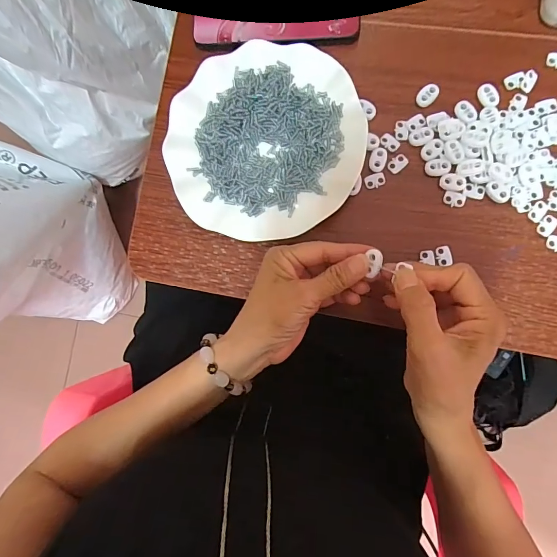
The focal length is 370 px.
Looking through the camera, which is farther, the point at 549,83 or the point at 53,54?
the point at 53,54

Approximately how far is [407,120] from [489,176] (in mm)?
90

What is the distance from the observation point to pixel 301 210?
0.341 metres

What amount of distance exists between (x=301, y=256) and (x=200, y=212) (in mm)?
113

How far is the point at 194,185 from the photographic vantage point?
1.158 feet

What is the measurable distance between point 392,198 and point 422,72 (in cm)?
12.8

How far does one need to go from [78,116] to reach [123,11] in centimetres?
19.1

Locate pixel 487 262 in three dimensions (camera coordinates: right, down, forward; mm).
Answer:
(189, -15, 332)

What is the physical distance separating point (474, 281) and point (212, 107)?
0.928 ft

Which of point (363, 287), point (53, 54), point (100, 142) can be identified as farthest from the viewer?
point (100, 142)

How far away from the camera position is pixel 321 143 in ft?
1.131

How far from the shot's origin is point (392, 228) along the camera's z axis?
1.141 ft

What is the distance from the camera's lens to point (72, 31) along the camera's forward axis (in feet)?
1.693

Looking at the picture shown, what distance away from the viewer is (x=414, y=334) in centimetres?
25.0

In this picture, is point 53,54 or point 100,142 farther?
point 100,142

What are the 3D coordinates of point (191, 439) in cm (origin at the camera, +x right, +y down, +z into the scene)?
(-7.3, 13.6, 30.9)

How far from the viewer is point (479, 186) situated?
334 mm

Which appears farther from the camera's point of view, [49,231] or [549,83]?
[49,231]

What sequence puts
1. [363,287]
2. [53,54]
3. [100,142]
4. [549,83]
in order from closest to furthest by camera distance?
1. [363,287]
2. [549,83]
3. [53,54]
4. [100,142]

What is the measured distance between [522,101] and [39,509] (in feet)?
1.736

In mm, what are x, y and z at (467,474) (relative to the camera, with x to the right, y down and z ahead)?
(140, 146, 271)

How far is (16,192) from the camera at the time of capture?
23.72 inches

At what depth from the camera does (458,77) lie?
1.139ft
